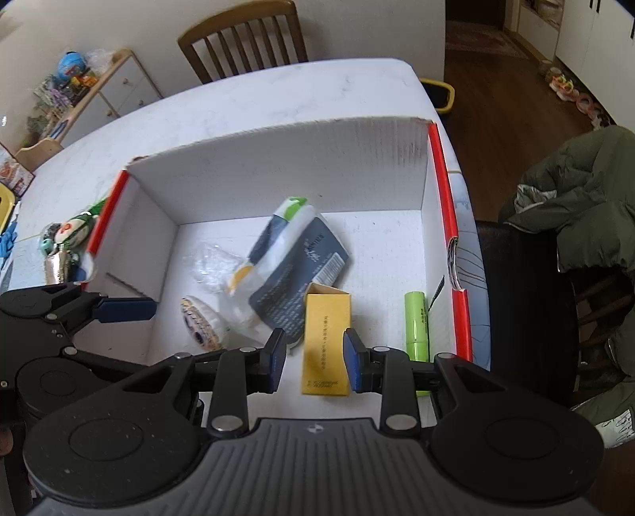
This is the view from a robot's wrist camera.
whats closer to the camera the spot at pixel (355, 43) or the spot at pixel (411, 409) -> spot at pixel (411, 409)
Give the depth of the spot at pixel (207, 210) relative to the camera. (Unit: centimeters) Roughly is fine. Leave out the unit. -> 30
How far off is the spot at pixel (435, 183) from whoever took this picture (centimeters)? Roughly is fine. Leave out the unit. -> 17
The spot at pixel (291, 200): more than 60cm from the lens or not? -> no
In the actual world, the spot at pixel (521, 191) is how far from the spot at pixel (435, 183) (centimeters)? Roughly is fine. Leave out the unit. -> 60
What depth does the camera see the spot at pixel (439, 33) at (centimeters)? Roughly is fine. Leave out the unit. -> 82
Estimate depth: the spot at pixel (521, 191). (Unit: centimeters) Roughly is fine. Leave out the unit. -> 58
